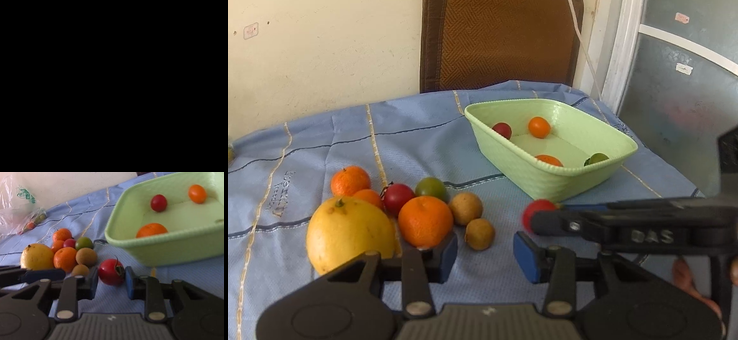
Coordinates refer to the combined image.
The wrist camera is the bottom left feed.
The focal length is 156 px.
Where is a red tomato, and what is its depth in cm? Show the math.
Position in the image: (111, 275)
Edges: (111, 258), (111, 285)
Size in the image = 285 - 258 = 27 px
Real size ≈ 2.6 cm
Depth = focal length × real size / size in the image = 156 × 2.6 / 27 = 15.0 cm
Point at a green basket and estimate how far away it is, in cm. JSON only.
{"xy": [176, 246], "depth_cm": 12.5}
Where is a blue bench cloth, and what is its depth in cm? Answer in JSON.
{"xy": [208, 283], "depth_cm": 11.9}
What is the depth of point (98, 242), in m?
0.25
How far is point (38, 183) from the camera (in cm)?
54.1
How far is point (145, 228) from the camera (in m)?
0.17
